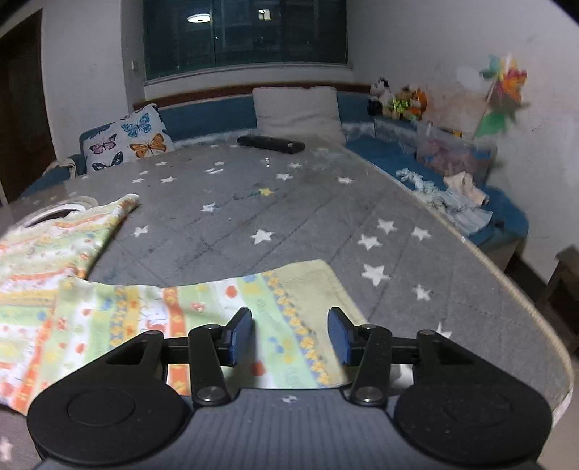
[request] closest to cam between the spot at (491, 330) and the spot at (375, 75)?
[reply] spot at (491, 330)
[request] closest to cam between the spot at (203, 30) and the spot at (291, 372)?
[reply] spot at (291, 372)
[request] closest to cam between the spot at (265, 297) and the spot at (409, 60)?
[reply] spot at (265, 297)
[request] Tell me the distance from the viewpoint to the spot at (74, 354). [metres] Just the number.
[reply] 0.137
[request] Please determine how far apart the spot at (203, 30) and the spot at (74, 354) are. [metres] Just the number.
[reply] 2.866
